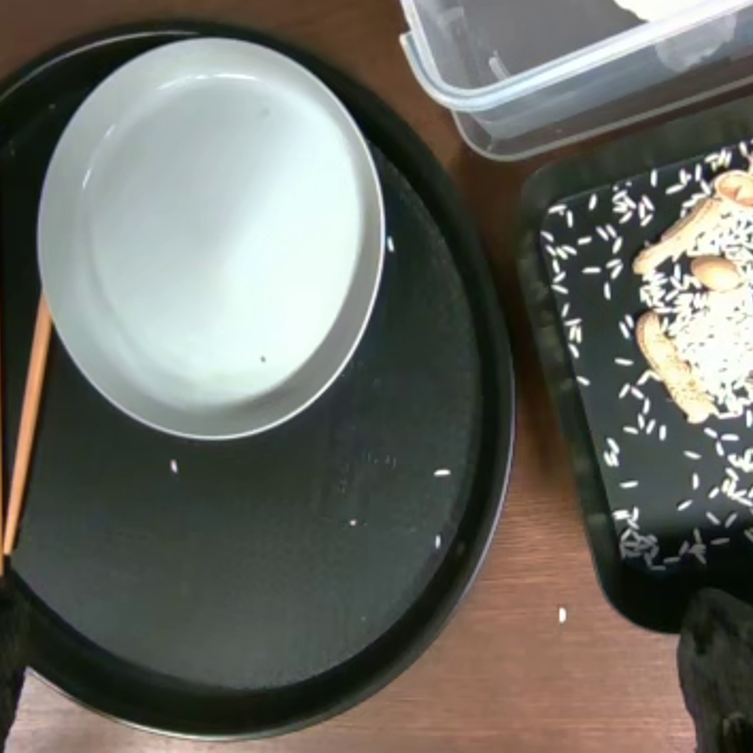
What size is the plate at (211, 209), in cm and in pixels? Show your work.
Actual span ~ 18.9 cm
Edge pixels: (210, 39), (210, 439)
Apparent span = 439 - 39 = 400 px
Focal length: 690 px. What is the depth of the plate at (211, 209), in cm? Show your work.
Depth = focal length * actual span / apparent span = 690 * 18.9 / 400 = 32.6 cm
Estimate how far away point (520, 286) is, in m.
0.306
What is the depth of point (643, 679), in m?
0.306
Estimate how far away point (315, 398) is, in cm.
32.6
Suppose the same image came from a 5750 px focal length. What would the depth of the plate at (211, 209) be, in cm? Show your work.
Depth = focal length * actual span / apparent span = 5750 * 18.9 / 400 = 271.7 cm
